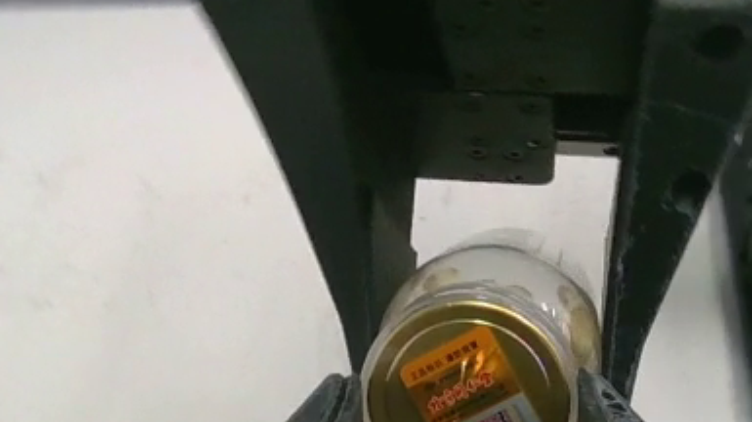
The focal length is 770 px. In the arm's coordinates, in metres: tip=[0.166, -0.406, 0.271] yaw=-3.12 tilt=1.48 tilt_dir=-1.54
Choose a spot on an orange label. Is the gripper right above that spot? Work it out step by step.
Orange label: pixel (461, 409)
Going straight down, the gripper lands at: (477, 395)
Error right in the picture ≈ -0.002 m
Error up in the picture ≈ -0.008 m
Picture right, in the arm's axes = (cos(yaw), sin(yaw)) = (cos(-3.12), sin(-3.12)) = (-1.000, -0.022)
Picture up, in the arm's axes = (-sin(yaw), cos(yaw)) = (0.022, -1.000)
Move = error right * picture right + error up * picture up = -0.002 * (-1.000, -0.022) + (-0.008) * (0.022, -1.000) = (0.002, 0.008) m
Goal = tip + move = (0.166, -0.406) + (0.002, 0.008) = (0.168, -0.398) m
Distance to move = sqrt(0.002^2 + 0.008^2) = 0.008 m
Lined up (within 0.02 m)? 0.008 < 0.02, so yes
